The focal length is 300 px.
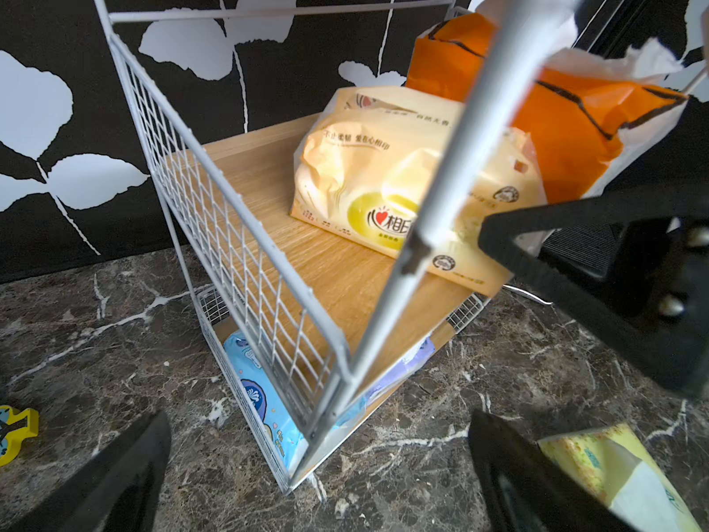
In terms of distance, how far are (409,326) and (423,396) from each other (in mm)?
281

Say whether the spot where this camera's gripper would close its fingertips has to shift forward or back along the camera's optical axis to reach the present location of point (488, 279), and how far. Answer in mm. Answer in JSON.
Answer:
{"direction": "forward", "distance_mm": 64}

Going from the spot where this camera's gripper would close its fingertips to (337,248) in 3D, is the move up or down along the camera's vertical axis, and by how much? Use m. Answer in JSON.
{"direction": "up", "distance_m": 0.058}

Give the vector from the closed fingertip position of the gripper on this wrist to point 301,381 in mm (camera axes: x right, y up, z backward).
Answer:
(-14, 1, -35)

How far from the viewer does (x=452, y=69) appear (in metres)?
0.218

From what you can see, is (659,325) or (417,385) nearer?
(659,325)

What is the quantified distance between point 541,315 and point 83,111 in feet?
2.238

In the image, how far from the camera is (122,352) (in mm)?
334

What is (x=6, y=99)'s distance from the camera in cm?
25.0

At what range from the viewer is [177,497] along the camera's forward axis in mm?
277

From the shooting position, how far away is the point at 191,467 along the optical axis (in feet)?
0.959

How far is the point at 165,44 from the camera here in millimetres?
284

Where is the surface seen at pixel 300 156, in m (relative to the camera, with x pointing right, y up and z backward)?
(-0.030, 0.055, -0.156)

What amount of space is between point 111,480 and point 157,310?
1.216 ft

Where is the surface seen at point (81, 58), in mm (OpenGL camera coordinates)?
(-265, 189, -258)

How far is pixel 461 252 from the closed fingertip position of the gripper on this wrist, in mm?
104

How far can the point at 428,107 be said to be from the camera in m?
0.164

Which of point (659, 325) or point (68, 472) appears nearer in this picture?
point (659, 325)

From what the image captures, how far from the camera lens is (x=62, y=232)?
1.197ft

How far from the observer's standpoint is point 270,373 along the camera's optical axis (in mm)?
135

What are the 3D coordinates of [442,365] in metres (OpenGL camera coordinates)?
(0.119, -0.128, -0.429)

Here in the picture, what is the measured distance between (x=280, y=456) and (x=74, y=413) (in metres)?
0.228

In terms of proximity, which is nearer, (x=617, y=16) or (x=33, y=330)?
(x=33, y=330)

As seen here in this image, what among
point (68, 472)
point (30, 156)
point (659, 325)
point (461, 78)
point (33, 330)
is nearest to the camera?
point (659, 325)

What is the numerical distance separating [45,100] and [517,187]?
422 millimetres

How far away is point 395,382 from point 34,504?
360 mm

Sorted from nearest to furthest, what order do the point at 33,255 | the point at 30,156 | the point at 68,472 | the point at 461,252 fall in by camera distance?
the point at 461,252
the point at 68,472
the point at 30,156
the point at 33,255
